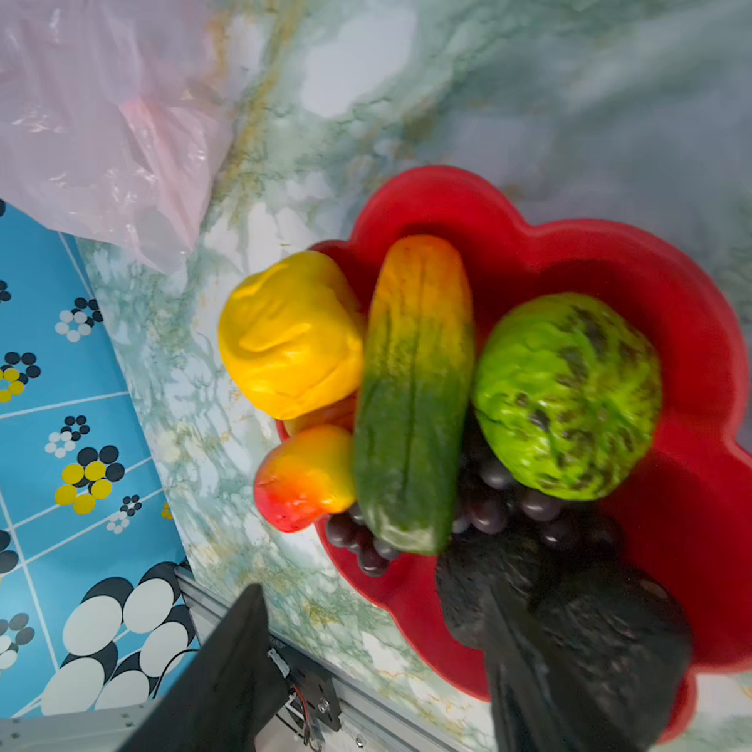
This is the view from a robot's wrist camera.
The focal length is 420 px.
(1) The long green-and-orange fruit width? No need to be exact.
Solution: It's about 0.04 metres across.
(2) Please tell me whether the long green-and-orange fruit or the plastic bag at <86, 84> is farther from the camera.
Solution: It's the plastic bag.
